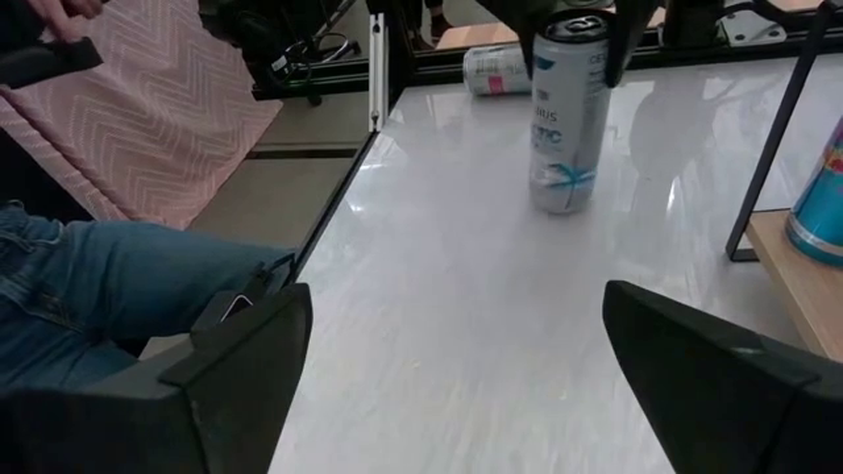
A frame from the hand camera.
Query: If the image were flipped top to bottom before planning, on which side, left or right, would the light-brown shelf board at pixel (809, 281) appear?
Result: Right.
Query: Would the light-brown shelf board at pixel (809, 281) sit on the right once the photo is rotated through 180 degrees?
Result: No.
